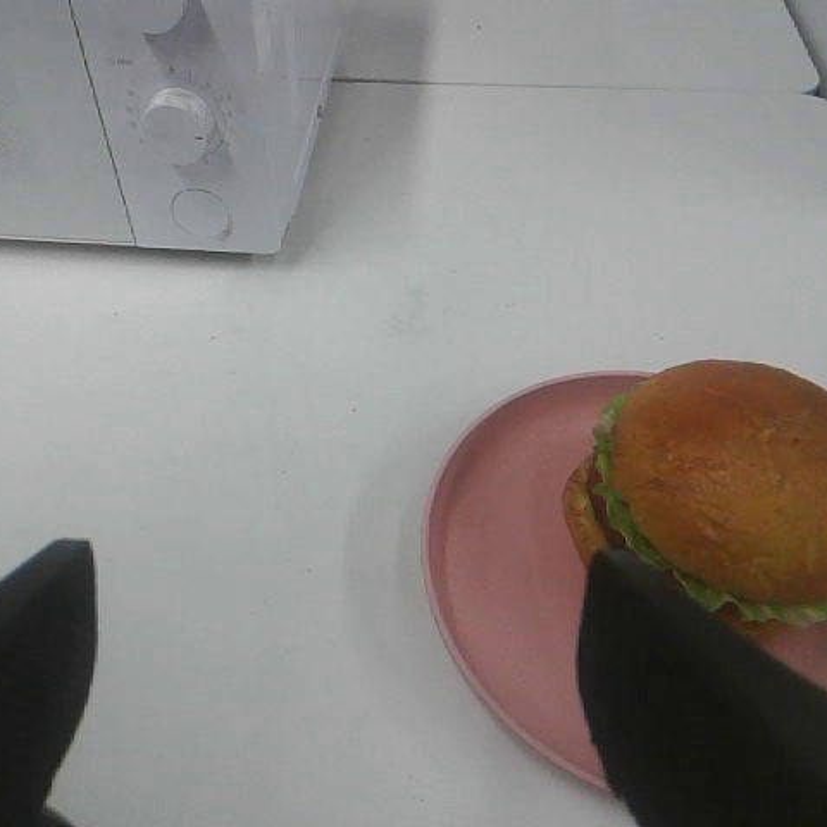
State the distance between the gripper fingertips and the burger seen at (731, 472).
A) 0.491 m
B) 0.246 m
B)
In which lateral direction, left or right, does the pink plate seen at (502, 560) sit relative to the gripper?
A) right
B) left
A)
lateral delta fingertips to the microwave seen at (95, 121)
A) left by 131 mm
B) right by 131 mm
A)
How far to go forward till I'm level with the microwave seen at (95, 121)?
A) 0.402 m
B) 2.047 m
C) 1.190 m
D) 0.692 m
A)
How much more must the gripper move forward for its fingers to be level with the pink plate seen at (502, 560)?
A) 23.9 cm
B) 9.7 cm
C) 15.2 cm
A)
